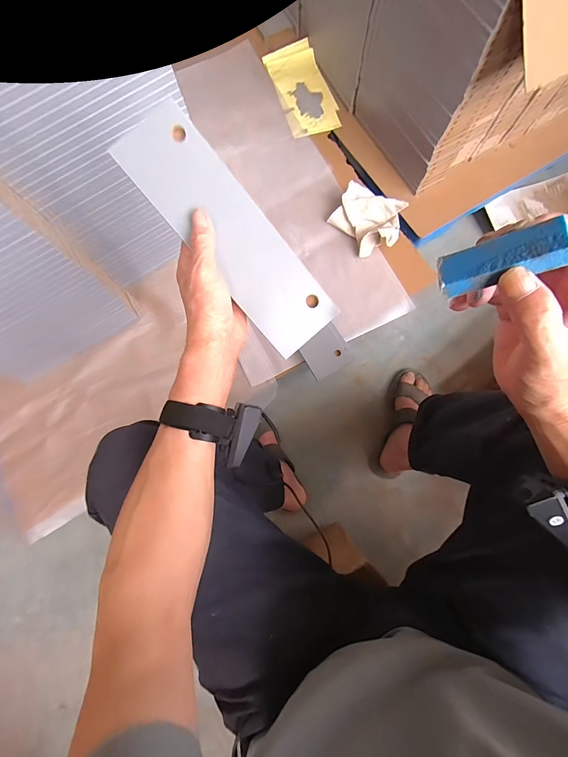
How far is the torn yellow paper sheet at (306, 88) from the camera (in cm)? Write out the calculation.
Edge pixels: (283, 46), (320, 133)
Real size ~ 23.2 cm
Apparent size = sqrt((320 - 283)**2 + (133 - 46)**2) = 95 px
Focal length ~ 330 px
Distance from the camera = focal length * real size / apparent size = 330 * 23.2 / 95 = 80.6 cm
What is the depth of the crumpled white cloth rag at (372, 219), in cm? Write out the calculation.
Edge pixels: (333, 211), (398, 238)
Real size ~ 15.5 cm
Apparent size = sqrt((398 - 333)**2 + (238 - 211)**2) = 70 px
Distance from the camera = focal length * real size / apparent size = 330 * 15.5 / 70 = 73.1 cm
